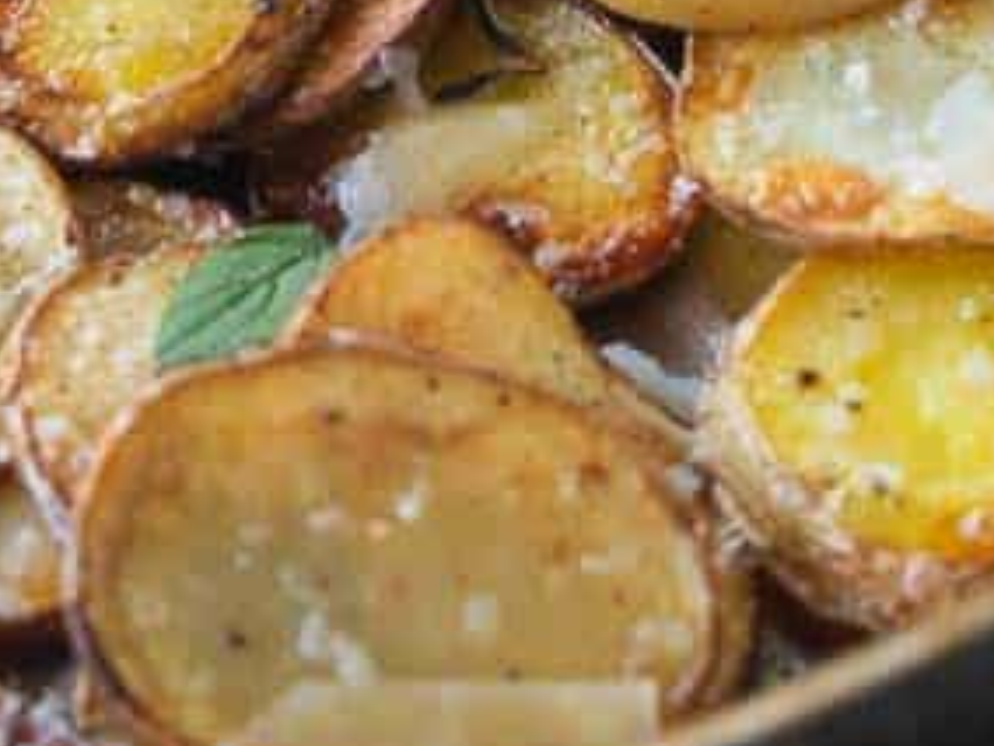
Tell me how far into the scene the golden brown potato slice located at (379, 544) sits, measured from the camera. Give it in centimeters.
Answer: 47.4 cm.
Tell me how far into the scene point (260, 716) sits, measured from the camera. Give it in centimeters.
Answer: 46.6 cm.
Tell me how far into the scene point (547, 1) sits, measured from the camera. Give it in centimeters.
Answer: 54.2 cm.
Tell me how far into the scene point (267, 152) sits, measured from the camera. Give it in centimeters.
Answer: 53.2 cm.
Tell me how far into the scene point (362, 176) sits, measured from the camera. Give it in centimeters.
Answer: 52.5 cm.
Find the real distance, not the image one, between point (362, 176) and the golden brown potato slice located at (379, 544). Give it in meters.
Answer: 0.056 m.
